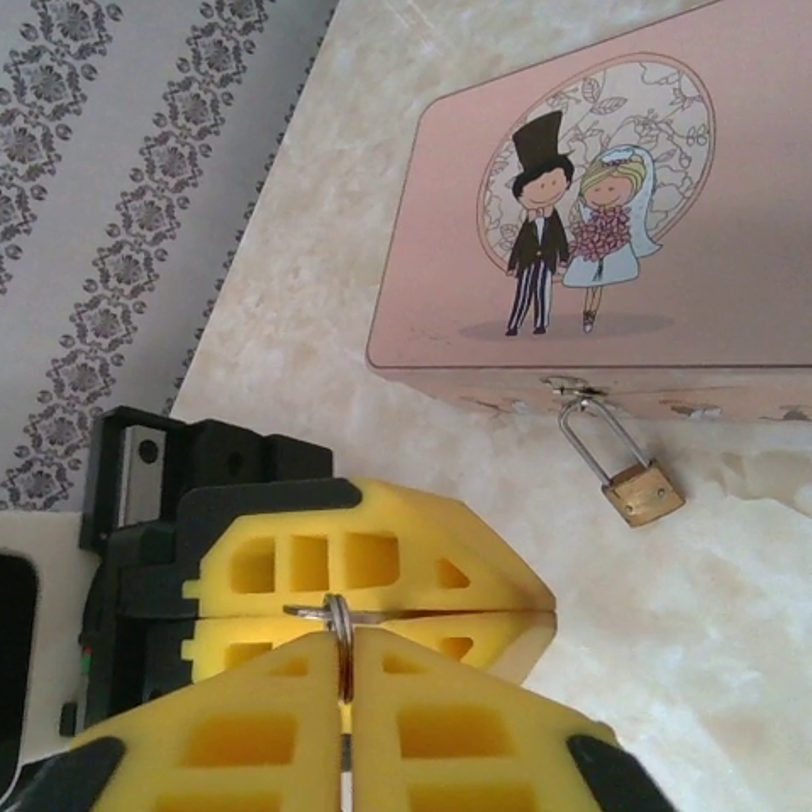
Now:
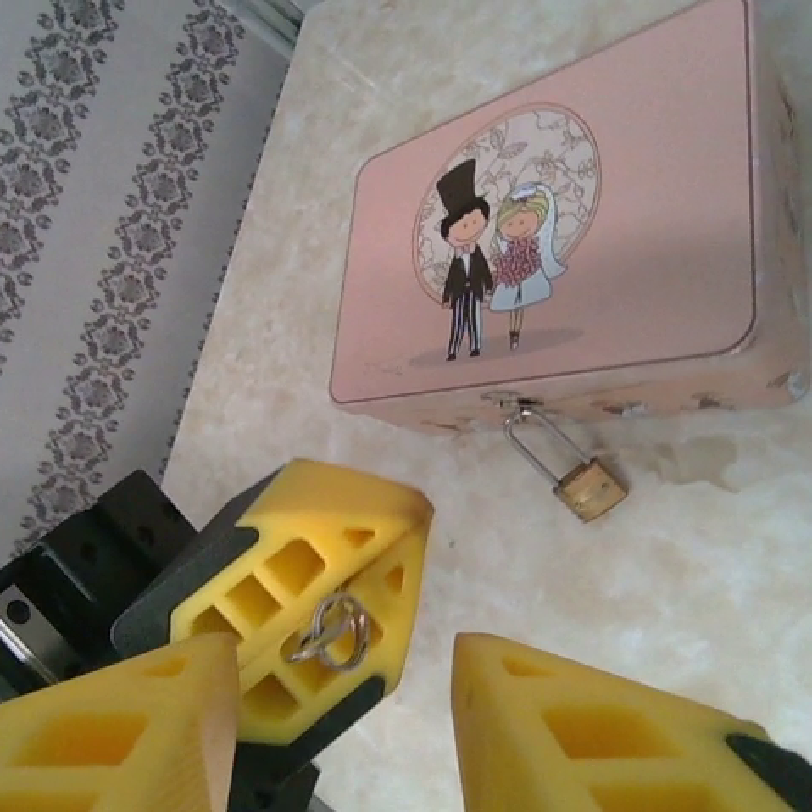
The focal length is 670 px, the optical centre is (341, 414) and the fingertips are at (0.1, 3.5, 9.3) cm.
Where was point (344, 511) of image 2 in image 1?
[449, 541]
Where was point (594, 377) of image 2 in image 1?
[677, 374]
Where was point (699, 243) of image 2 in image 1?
out of view
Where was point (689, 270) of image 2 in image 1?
[810, 266]
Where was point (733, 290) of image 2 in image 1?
out of view
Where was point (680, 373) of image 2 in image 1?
[776, 383]
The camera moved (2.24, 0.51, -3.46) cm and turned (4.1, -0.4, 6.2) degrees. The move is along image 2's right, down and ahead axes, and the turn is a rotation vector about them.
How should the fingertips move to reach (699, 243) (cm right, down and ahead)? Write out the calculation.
Match in image 1: out of view, so can't triangulate
Depth: about 27.8 cm
Right of the camera: about 15.0 cm
Down from the camera: about -7.2 cm
Offset = (right, down, depth) - fingertips = (15.0, -7.2, 27.8) - (0.1, 3.5, 9.3) = (14.9, -10.7, 18.5) cm
Between the fingers? no
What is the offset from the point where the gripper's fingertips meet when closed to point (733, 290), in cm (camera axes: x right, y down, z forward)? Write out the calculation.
Match in image 1: out of view, so can't triangulate
Depth: about 26.3 cm
Right of the camera: about 15.6 cm
Down from the camera: about -4.9 cm
Offset = (right, down, depth) - fingertips = (15.6, -4.9, 26.3) - (0.1, 3.5, 9.3) = (15.5, -8.4, 17.0) cm
Between the fingers? no
